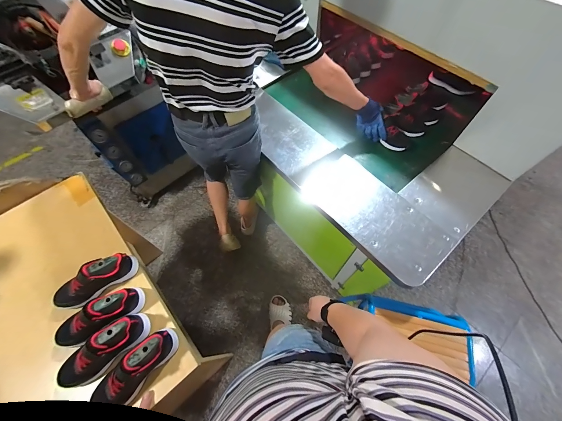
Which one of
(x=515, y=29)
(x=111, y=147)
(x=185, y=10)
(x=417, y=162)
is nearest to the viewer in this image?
(x=185, y=10)

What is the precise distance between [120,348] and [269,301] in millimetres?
862

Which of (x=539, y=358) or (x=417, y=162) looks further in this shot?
(x=539, y=358)

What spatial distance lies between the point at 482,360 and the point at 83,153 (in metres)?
2.98

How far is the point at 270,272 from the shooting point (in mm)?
1459

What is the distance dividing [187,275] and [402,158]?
1313 millimetres

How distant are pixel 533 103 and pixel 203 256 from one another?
152.8 cm

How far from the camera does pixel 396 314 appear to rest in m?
0.85

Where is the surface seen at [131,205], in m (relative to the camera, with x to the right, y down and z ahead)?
(-1.035, -0.031, 1.748)

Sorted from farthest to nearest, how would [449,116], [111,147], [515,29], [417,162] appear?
[111,147] → [449,116] → [417,162] → [515,29]

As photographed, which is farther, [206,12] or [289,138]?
[289,138]

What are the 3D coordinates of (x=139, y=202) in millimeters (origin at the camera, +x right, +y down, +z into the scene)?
(-922, -48, 1638)

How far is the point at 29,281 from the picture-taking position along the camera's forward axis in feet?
2.49

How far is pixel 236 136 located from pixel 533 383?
1.78 metres

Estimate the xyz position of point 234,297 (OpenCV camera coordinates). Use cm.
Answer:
(-26.3, 49.5, 142.5)

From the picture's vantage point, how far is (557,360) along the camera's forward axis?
1263 mm

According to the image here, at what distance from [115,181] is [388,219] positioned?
73.62 inches

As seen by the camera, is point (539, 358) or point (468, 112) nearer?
point (468, 112)

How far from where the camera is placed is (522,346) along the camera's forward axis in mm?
1257

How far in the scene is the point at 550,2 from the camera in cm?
63.6

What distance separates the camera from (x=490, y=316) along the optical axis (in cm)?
138.0

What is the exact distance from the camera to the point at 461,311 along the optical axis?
1434 millimetres

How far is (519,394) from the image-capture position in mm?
1154
